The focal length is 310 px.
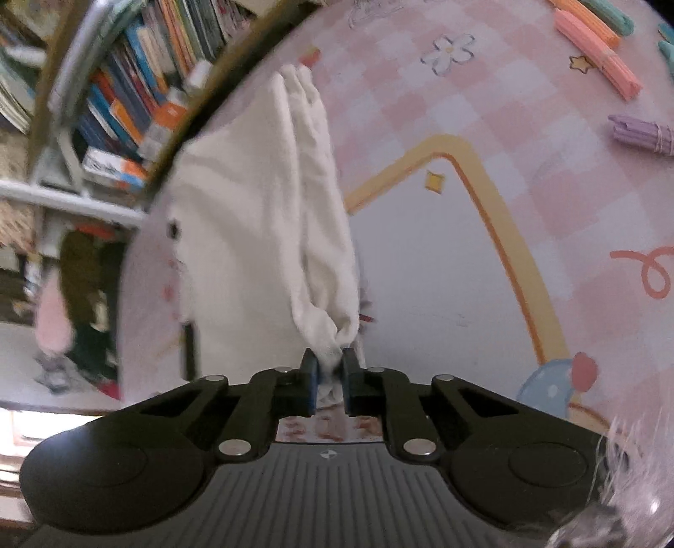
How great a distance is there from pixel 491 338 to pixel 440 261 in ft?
0.156

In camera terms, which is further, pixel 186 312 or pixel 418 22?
pixel 186 312

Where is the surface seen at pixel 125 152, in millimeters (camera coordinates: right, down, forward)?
(-428, -273, 533)

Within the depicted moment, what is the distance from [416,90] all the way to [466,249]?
0.389 ft

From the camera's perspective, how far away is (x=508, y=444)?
0.052m

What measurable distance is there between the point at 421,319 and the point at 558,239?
0.081 metres

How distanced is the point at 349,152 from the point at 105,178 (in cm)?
55.9

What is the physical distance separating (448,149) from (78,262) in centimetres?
84.8

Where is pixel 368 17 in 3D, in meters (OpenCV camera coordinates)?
(0.041, -0.257, 0.226)

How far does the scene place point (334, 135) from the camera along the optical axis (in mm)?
205

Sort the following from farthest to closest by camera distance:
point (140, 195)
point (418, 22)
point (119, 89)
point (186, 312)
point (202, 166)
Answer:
point (140, 195)
point (119, 89)
point (186, 312)
point (202, 166)
point (418, 22)

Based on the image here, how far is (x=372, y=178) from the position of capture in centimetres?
19.5

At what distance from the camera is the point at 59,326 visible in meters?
0.696

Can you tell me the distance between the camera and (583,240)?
0.105 meters

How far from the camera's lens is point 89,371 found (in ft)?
2.513

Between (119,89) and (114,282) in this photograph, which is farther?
(114,282)

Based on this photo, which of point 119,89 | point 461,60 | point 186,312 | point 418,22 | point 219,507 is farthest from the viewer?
point 119,89

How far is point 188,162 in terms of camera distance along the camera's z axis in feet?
1.043

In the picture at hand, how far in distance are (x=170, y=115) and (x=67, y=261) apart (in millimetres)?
493

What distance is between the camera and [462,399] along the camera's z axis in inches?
2.80

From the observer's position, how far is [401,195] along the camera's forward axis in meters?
0.178

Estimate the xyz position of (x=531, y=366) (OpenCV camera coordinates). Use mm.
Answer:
(91, 38, 114)

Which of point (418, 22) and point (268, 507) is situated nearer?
point (268, 507)
